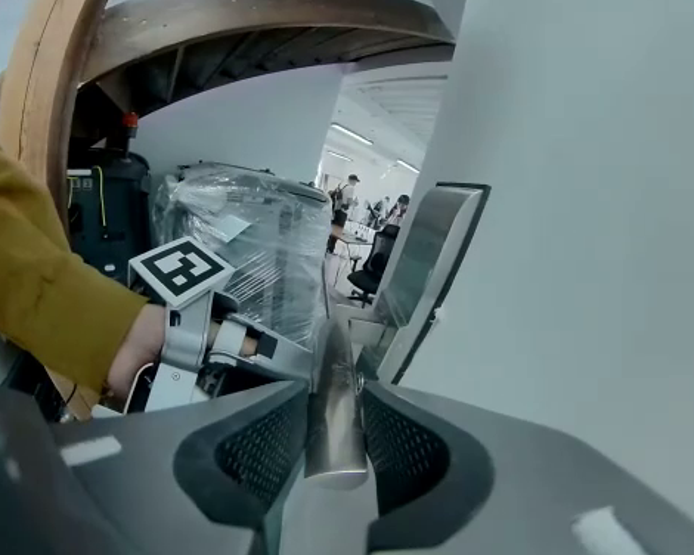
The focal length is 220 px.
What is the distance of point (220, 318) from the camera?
0.534ft

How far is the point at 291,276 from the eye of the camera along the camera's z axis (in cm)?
95.5

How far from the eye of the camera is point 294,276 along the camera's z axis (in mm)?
967

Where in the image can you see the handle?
(327, 347)

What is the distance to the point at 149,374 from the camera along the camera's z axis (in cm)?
11.1

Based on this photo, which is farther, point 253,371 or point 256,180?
point 256,180

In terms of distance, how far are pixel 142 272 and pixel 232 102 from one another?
203.7 centimetres

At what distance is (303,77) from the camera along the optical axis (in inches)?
66.08

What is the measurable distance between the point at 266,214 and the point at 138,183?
2.647ft

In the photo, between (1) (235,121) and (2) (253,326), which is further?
(1) (235,121)

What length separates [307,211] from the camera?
0.907 metres

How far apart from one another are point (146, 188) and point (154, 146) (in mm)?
610

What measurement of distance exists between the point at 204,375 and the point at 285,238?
2.451 feet

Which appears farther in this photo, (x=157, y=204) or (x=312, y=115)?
(x=312, y=115)

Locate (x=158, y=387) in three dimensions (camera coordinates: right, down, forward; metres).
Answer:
(-0.116, 0.069, 0.104)

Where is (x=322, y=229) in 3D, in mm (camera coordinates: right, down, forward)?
(-114, -226, 1026)

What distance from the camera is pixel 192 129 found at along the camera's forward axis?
1288 millimetres

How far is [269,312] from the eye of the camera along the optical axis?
95.1 centimetres
